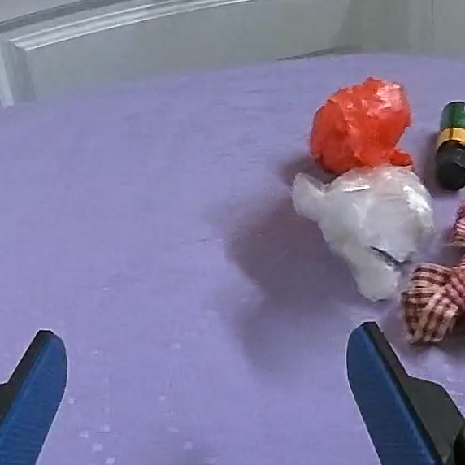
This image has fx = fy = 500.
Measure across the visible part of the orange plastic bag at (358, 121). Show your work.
True size: about 3.7 cm
Edges: (354, 85), (365, 166)
Apparent size = sqrt((365 - 354)^2 + (166 - 85)^2) = 82 px
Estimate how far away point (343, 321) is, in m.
0.18
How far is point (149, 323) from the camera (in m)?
0.19
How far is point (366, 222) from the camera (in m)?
0.17
